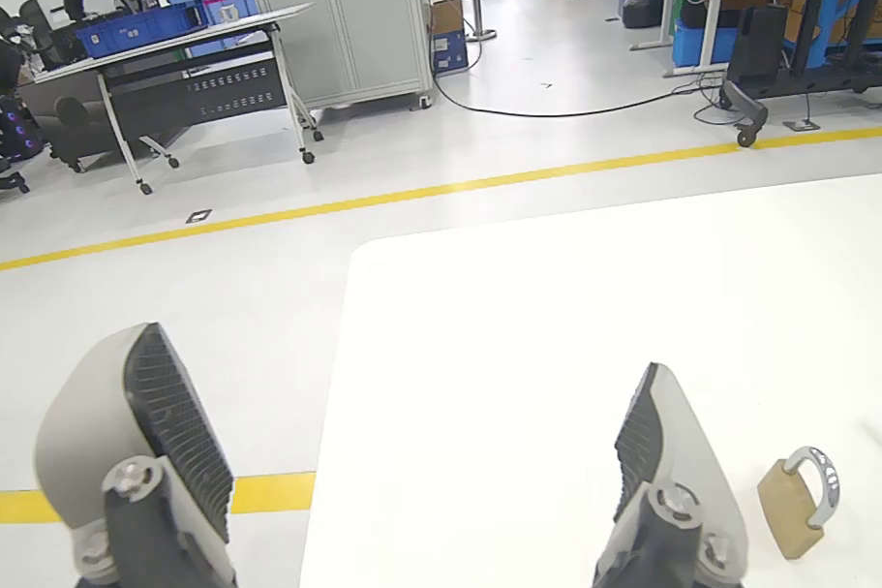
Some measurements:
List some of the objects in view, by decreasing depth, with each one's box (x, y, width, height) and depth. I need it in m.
1. blue storage bin: [432, 30, 36, 44]; 3.617 m
2. blue storage bin: [673, 19, 64, 48]; 2.687 m
3. blue storage bin: [76, 1, 134, 57]; 2.287 m
4. brass padlock: [757, 447, 83, 113]; 0.232 m

